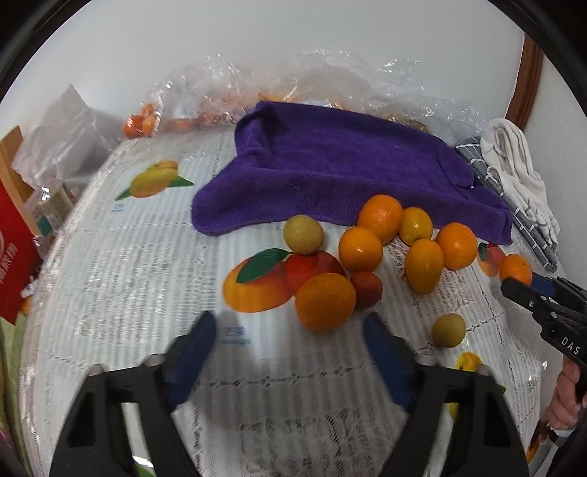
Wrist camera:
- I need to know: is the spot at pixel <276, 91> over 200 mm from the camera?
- Yes.
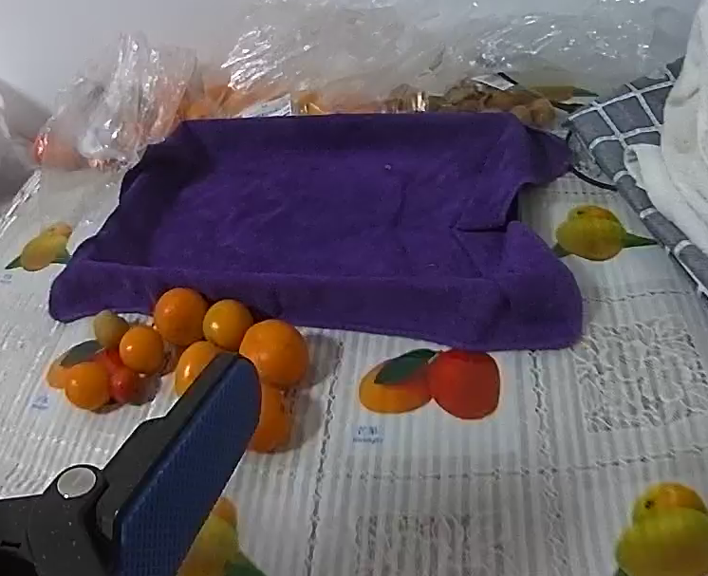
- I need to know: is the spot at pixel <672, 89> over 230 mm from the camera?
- Yes.
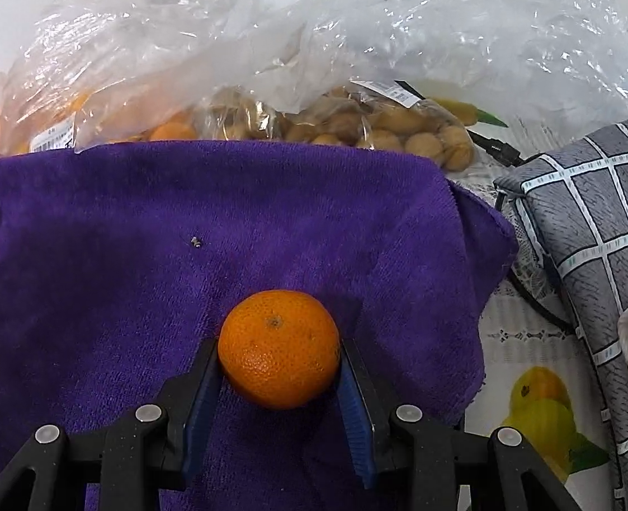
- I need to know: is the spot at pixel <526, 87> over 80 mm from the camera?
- Yes.
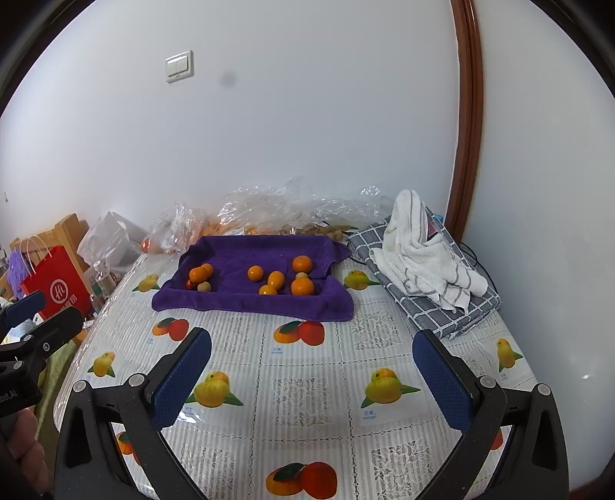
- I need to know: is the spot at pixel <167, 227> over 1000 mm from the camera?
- No.
